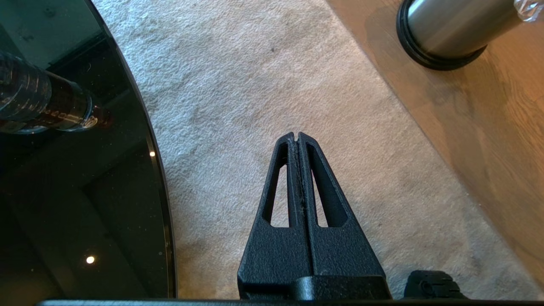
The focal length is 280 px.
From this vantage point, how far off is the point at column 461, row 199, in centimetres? Roughly 66.4cm.
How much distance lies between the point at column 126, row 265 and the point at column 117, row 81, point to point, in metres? Roughly 0.146m.
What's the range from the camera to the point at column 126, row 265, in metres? Roughly 0.213m.
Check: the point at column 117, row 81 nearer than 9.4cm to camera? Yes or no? No.
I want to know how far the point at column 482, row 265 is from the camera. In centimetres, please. Roughly 65.1cm.
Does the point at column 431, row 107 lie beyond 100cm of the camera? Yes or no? No.
